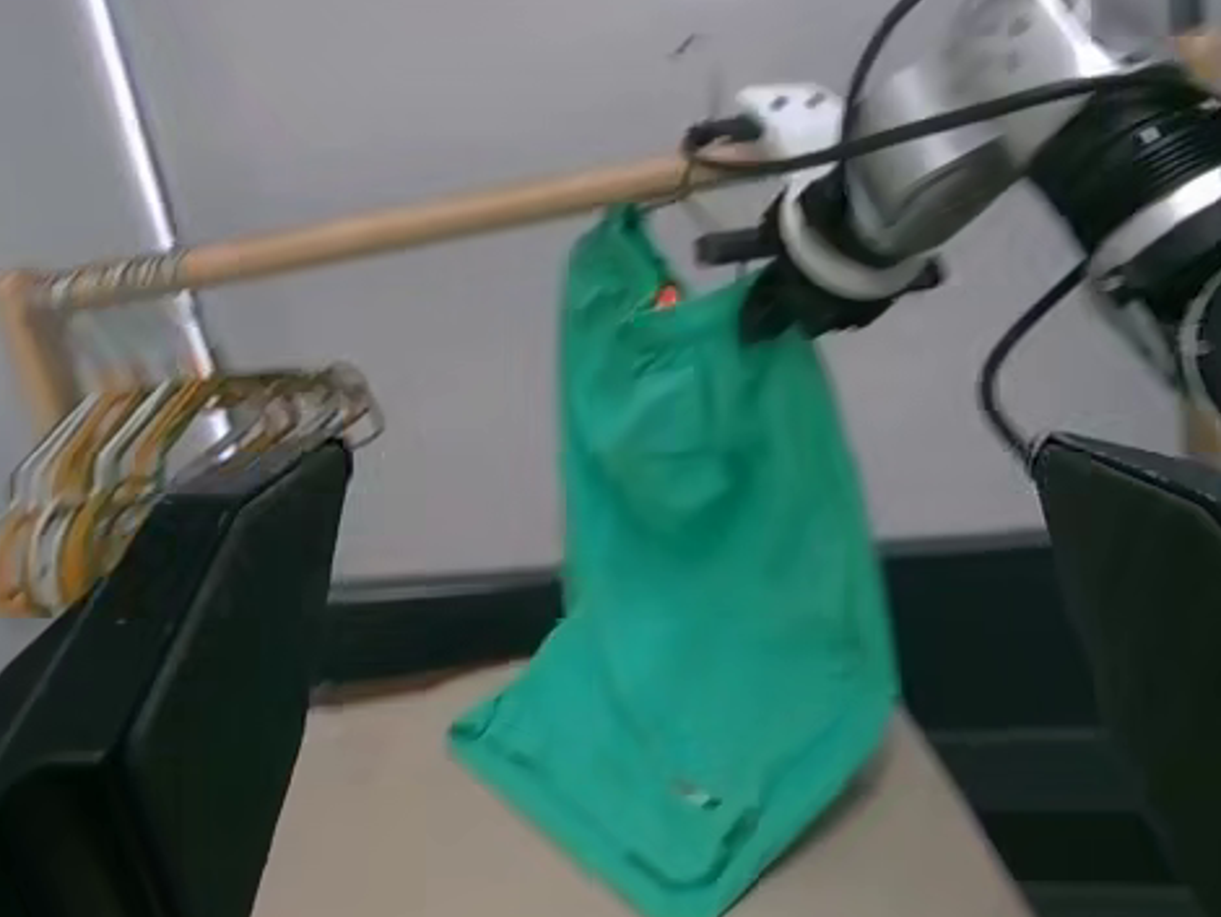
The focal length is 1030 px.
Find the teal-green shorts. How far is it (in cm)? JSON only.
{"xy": [710, 593], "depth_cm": 57.4}
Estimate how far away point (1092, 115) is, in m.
0.345
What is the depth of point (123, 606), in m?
0.069
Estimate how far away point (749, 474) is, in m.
0.549
